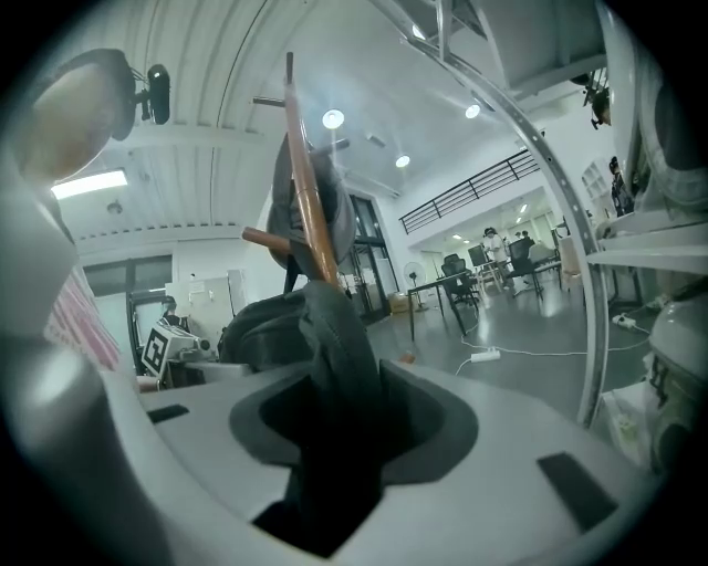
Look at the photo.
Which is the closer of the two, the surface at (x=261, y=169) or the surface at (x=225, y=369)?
surface at (x=225, y=369)
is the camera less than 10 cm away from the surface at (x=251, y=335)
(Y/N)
N
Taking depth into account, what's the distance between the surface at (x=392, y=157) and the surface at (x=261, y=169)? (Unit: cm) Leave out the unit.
473
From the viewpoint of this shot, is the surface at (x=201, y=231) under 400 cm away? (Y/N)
Y
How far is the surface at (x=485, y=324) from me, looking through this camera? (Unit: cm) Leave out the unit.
176
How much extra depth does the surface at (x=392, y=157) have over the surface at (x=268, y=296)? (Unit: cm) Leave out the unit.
189
